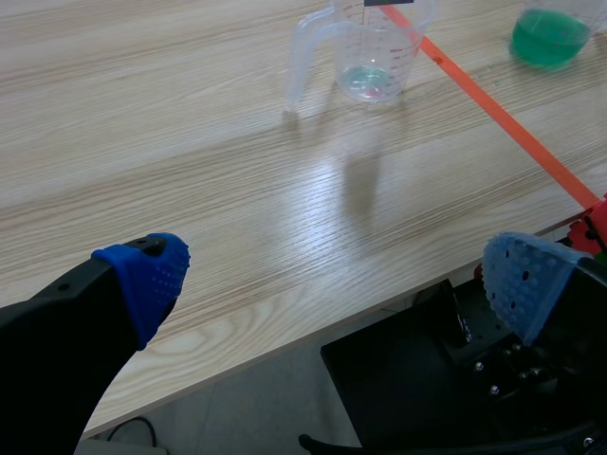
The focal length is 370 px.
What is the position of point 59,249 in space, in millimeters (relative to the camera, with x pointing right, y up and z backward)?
(-194, -12, -291)

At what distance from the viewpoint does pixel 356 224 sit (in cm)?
30.8

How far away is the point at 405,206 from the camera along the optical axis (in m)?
0.318

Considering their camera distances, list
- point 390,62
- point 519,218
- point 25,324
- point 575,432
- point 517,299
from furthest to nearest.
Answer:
point 575,432 > point 390,62 > point 519,218 > point 517,299 > point 25,324

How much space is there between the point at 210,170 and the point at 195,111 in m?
0.082

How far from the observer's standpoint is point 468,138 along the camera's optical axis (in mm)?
361

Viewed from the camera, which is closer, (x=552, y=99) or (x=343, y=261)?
(x=343, y=261)

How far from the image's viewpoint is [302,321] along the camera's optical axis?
265 mm

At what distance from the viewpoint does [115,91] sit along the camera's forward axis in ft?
1.276

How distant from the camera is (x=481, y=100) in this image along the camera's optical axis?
1.279ft

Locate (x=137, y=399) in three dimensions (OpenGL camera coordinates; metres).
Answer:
(-0.107, -0.105, -0.236)

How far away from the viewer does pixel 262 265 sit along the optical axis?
0.940 feet

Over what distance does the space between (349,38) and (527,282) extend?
296mm

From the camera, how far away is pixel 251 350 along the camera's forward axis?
0.834 feet

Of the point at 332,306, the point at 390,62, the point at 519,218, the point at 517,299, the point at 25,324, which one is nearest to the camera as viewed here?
the point at 25,324

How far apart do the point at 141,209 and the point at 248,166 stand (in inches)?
3.89

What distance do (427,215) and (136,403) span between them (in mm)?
256

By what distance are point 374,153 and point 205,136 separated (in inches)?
6.36

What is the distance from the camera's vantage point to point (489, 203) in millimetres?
321

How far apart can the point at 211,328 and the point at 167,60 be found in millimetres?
321

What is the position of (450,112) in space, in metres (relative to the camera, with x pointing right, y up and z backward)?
(0.148, 0.126, -0.380)

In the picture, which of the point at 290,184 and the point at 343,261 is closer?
the point at 343,261
